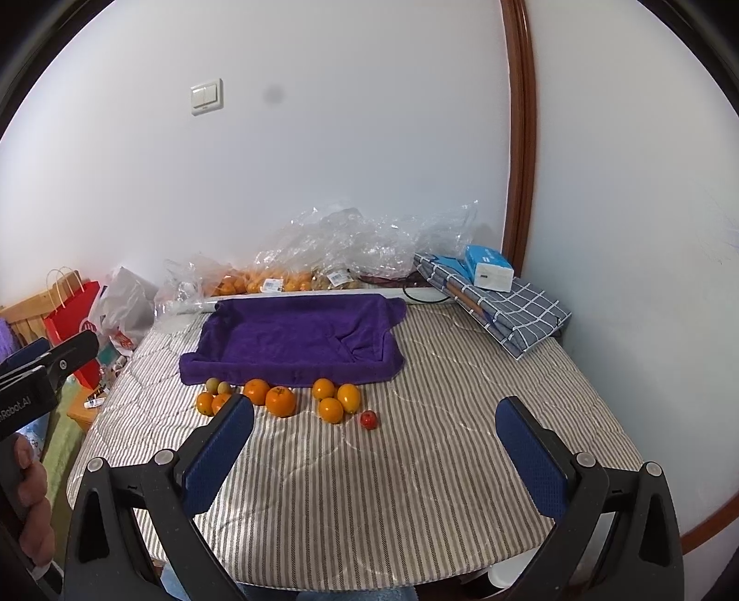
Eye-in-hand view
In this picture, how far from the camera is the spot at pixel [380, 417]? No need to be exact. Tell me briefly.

Its depth is about 36 cm.

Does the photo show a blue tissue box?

Yes.

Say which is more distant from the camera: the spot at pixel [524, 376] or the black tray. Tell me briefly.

I'd need a view that shows the black tray, and this one doesn't.

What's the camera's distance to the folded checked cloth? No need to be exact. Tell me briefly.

It's 53 cm away.

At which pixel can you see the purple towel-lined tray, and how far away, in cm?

[295, 338], 51 cm

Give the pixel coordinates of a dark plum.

I can't find the dark plum in this picture.

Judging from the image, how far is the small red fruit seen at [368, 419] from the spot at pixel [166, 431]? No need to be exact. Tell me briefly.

approx 31 cm

